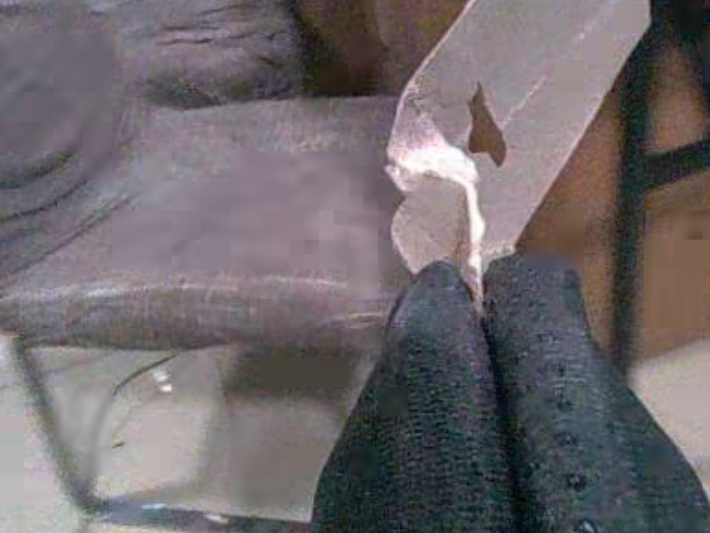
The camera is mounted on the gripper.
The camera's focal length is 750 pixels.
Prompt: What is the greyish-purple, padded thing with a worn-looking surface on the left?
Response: A cushioned seat, probably a chair

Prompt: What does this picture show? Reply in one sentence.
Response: Two dark, textured gripper fingers pinch a torn, pale piece of what looks like card or paper beside a greyish-purple padded seat.

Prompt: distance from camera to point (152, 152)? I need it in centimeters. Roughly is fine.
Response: 89

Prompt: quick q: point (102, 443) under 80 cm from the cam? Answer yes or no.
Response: no

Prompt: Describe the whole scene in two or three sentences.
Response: A gripper with dark, textured fingers reaches up from the bottom of the view and holds a creased, pale strip with a ragged hole in it. To the left is a worn, greyish-purple padded seat with a dark frame below it. The background has brown areas, dark bars on the right and a pale floor.

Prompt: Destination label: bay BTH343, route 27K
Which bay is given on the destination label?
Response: The label gives bay BTH343.

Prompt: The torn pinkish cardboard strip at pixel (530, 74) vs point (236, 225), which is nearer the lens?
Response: torn pinkish cardboard strip at pixel (530, 74)

